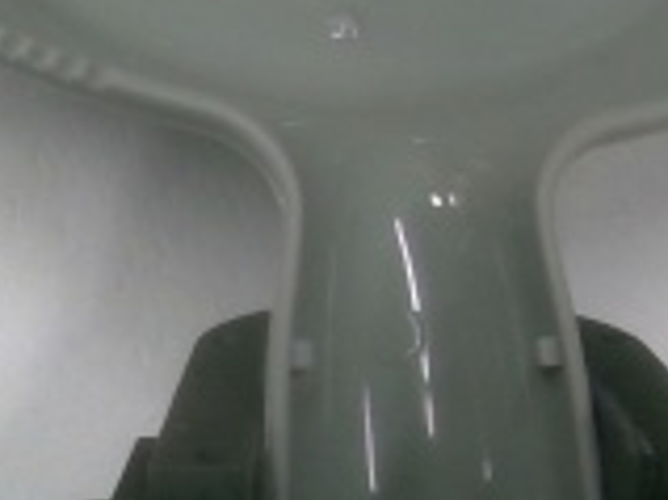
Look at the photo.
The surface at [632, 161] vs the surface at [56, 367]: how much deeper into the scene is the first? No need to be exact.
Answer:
1 inch
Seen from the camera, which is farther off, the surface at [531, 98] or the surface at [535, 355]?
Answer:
The surface at [531, 98]
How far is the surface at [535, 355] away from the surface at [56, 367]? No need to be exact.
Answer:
3 inches
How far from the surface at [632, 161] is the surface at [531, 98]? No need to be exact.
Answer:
2 inches
